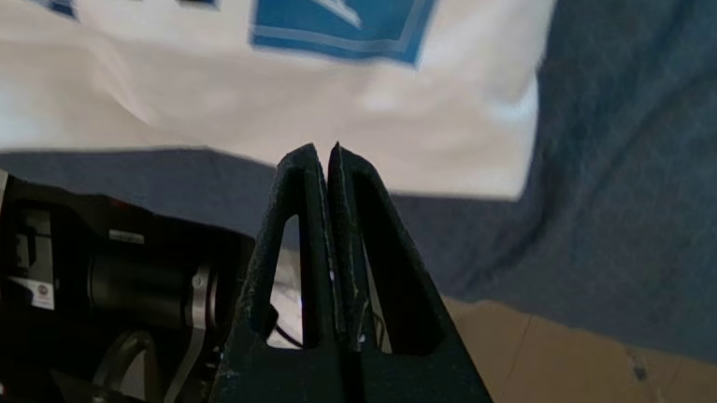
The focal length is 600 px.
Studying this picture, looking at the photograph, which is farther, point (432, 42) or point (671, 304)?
point (671, 304)

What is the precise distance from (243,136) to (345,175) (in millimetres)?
96

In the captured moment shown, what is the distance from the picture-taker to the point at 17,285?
70.0 cm

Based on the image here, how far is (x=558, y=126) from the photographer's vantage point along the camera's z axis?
21.1cm

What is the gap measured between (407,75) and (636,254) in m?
0.112

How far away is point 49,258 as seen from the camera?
687 millimetres

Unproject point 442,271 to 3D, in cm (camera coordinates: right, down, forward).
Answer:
(3.3, 2.9, 25.3)

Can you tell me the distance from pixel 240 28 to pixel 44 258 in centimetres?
64.1

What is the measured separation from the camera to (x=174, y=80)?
184mm

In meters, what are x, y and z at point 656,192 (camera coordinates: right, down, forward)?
(0.100, -0.003, 0.218)

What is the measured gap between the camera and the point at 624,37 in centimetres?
19.6

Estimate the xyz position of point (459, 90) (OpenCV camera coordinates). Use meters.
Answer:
(0.029, -0.034, 0.186)

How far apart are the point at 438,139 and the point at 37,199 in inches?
24.09

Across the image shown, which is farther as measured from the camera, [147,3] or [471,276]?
[471,276]

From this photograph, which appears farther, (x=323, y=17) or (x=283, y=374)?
(x=323, y=17)

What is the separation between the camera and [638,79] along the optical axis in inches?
7.92

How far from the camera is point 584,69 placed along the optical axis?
7.92 inches

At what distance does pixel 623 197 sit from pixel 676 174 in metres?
0.017

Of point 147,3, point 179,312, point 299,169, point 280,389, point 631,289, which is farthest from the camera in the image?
point 179,312

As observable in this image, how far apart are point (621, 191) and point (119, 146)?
0.177 metres

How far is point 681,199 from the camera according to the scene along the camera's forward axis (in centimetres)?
21.9

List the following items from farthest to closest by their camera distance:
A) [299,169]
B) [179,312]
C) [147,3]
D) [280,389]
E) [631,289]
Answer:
[179,312] → [631,289] → [147,3] → [299,169] → [280,389]

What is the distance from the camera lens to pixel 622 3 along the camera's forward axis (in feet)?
0.630
